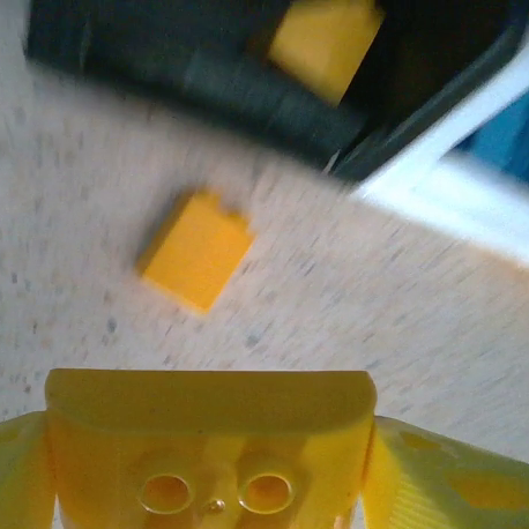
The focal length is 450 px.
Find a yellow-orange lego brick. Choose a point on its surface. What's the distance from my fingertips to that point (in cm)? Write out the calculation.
Where the fingertips would meet: at (208, 441), depth ≈ 9.3 cm
Yellow-orange lego brick: at (195, 253), depth ≈ 17.1 cm
Ahead = object depth - fingertip depth = 17.1 - 9.3 = 7.8 cm
Right of the fingertips ≈ -0.4 cm
Down from the fingertips ≈ -4.3 cm
Straight-line distance = sqrt(ahead^2 + right^2 + down^2) = sqrt(7.8^2 + (-0.4)^2 + (-4.3)^2) = 8.9 cm
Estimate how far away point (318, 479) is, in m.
0.079
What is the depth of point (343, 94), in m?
0.153
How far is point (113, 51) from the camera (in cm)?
12.5
